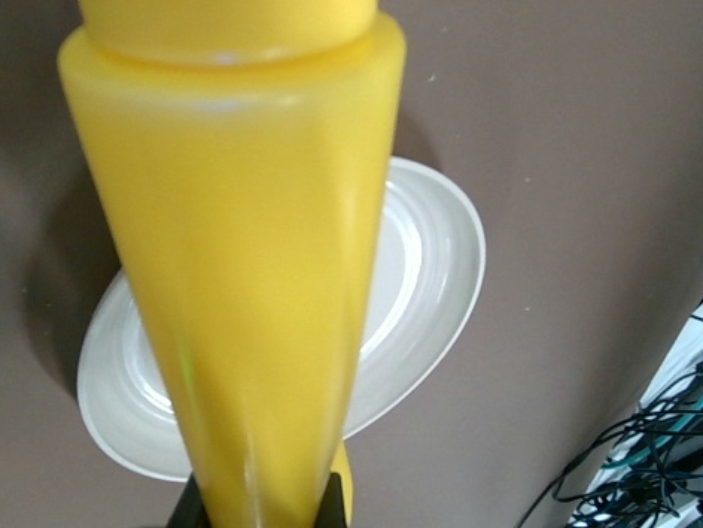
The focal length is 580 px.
Prompt: Is it more than 10 centimetres from the camera to the yellow squeeze bottle @ (x=236, y=234)?
(A) No (B) Yes
Response: A

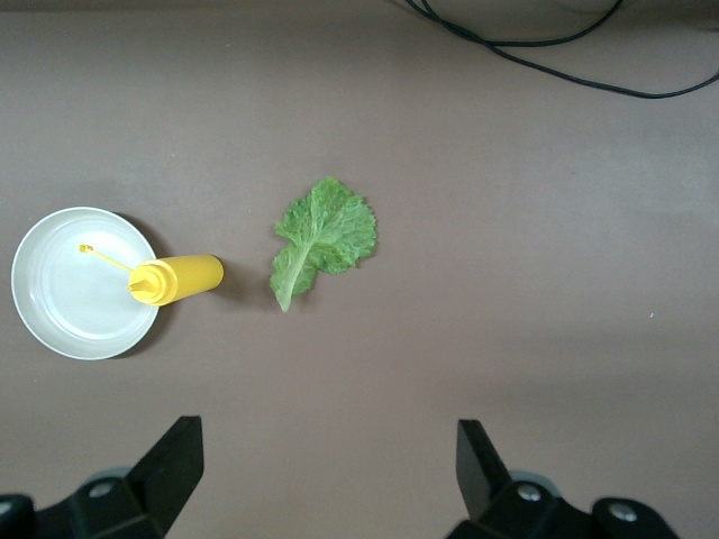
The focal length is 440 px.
Prompt: Is it more than 100 centimetres from the camera to the lettuce @ (x=324, y=237)?
(A) No (B) Yes
Response: A

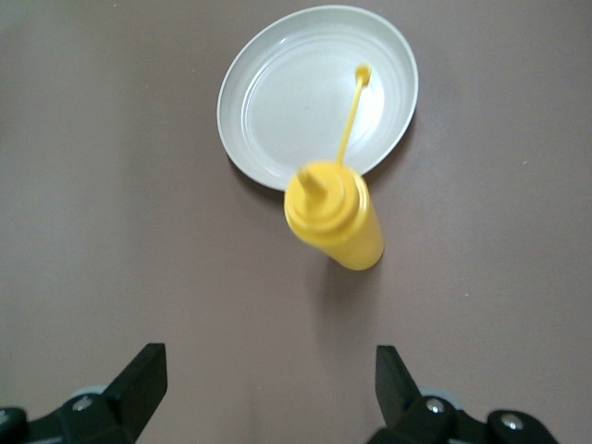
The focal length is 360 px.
Prompt: Is it more than 20 centimetres from the camera to point (x=561, y=191)?
(A) Yes (B) No
Response: A

